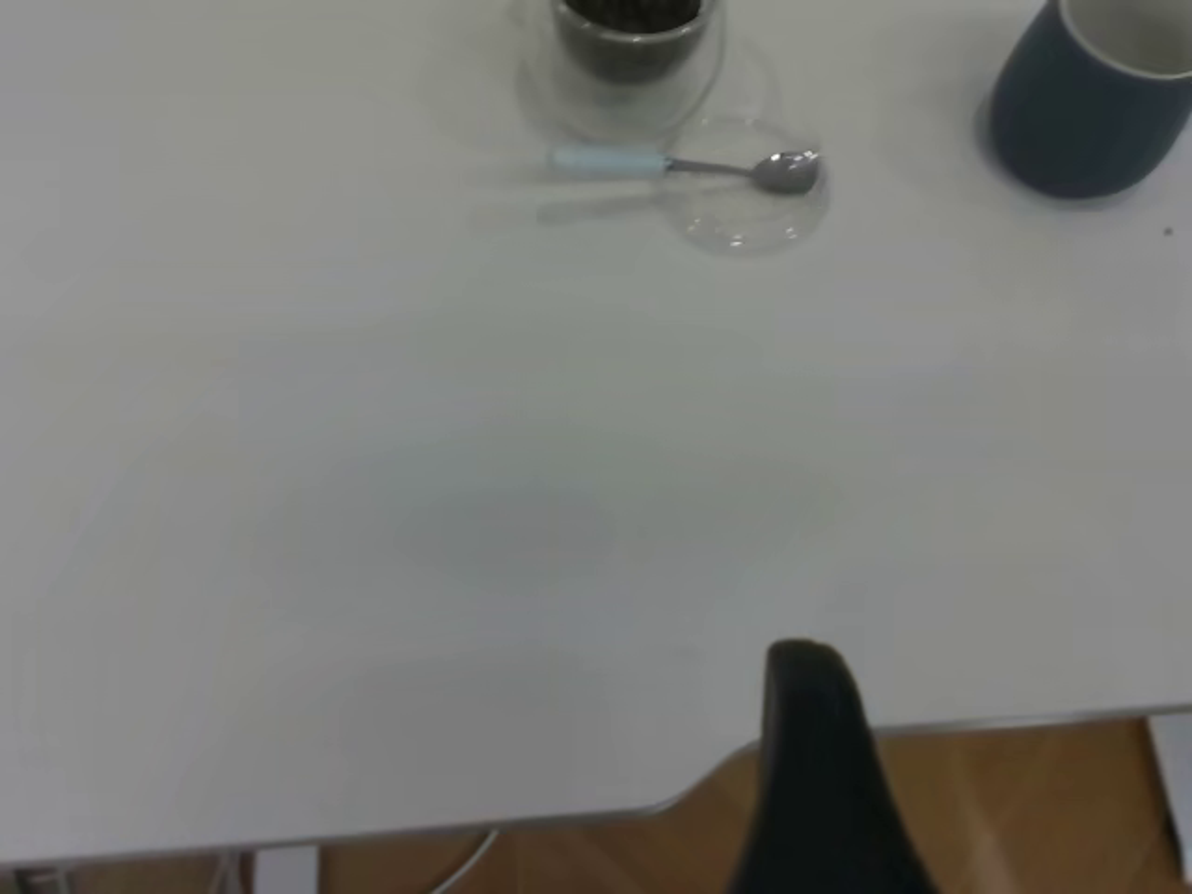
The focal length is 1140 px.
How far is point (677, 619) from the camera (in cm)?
48.8
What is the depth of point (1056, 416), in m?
0.544
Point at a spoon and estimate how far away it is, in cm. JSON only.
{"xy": [788, 172], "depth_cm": 58.4}
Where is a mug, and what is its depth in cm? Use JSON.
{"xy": [1090, 103], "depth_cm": 53.2}
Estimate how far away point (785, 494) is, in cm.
51.6
